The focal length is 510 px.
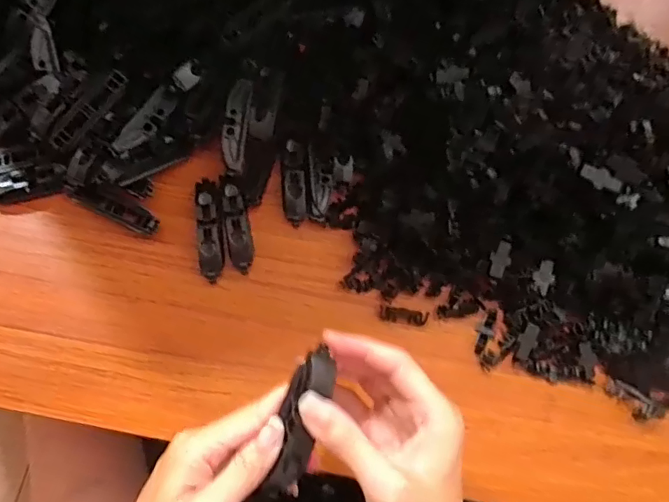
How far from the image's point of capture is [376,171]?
15.64 inches

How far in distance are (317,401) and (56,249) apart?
250mm

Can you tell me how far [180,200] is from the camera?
0.394 m

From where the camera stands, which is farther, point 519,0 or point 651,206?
point 519,0

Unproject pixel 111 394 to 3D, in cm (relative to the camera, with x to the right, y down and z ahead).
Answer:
(-15.6, 10.1, 34.5)

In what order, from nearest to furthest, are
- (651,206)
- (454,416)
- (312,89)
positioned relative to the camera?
(454,416)
(651,206)
(312,89)

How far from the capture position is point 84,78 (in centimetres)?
37.3

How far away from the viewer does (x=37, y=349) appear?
1.144 ft

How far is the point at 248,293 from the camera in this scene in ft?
1.249

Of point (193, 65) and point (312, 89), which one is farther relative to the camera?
point (312, 89)

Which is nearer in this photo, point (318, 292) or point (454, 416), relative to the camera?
point (454, 416)

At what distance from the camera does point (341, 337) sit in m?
0.267

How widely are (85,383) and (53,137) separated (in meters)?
0.183

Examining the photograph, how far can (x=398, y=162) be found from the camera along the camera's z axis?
1.286 ft

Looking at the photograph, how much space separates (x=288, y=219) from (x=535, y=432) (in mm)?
233

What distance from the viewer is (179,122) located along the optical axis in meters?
0.390

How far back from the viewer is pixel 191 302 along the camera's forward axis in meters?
0.373

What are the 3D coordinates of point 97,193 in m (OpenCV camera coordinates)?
(-0.184, -0.045, 0.382)

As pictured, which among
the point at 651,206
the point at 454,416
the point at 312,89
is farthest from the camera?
the point at 312,89

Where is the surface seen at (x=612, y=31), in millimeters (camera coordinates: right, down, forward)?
(233, -185, 456)

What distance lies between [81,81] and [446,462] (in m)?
0.358

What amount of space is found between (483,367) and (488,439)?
49 millimetres

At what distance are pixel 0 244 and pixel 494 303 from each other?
378 mm
